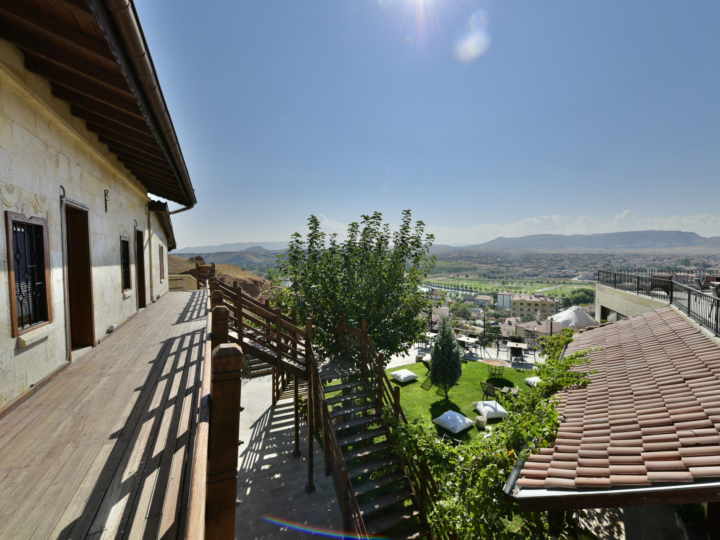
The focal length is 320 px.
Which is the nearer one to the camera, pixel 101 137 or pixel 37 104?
pixel 37 104

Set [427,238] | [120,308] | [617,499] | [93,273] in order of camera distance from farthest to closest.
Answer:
[427,238] → [120,308] → [93,273] → [617,499]

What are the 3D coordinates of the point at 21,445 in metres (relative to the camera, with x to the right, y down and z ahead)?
(-2.62, 1.36, 2.55)

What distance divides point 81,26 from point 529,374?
19.4 metres

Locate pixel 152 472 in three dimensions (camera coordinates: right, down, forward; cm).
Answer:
(-140, 137, 218)

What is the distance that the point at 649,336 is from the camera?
6.55m

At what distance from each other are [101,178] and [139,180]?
11.2ft

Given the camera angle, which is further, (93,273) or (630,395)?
(93,273)

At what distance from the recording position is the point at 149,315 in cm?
821

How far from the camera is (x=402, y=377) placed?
1602 cm

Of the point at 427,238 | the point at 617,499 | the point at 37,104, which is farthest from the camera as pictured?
the point at 427,238

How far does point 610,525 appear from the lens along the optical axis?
6216 mm

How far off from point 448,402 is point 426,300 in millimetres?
6697

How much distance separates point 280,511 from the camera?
6.75 m

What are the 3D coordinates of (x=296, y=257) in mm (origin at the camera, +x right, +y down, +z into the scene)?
(-1949, -396, 9823)

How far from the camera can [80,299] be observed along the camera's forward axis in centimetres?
522

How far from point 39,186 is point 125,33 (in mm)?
2277

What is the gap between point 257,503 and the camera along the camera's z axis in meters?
7.00

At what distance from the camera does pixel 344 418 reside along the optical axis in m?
10.2

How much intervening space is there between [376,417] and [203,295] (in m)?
8.24

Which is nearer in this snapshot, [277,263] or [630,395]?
[630,395]

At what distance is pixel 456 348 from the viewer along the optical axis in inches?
572

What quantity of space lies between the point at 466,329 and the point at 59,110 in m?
47.4
